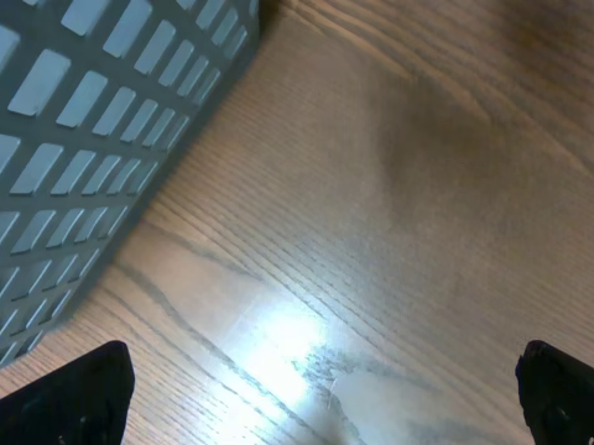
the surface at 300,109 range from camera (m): 0.30
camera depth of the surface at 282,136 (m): 0.30
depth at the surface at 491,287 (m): 0.27
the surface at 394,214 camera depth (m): 0.29
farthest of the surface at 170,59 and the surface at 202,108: surface at 202,108
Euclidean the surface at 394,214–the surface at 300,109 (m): 0.10
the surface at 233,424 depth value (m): 0.31
